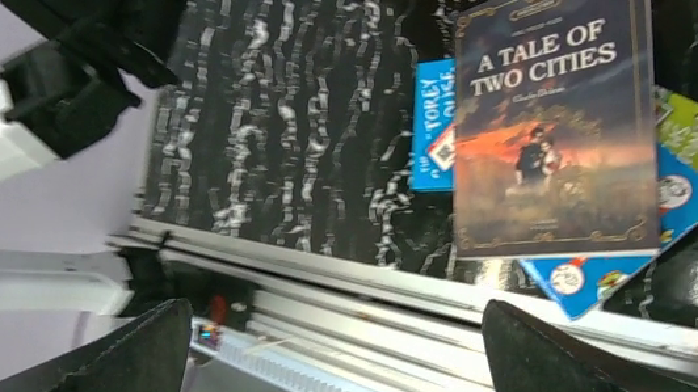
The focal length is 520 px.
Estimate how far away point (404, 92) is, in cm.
56.5
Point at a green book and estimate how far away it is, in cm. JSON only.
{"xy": [696, 133], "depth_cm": 35.9}
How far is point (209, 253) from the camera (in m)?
0.75
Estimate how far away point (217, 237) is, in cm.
74.2
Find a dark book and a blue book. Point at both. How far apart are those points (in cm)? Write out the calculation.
Dark book: pixel (555, 137), depth ~ 37.6 cm
Blue book: pixel (442, 156), depth ~ 45.5 cm
Gap across the image ~ 6.8 cm
Depth gap = 45.5 - 37.6 = 7.9 cm
Distance = sqrt(gap across the image**2 + depth gap**2) = sqrt(6.8**2 + 7.9**2) = 10.4 cm
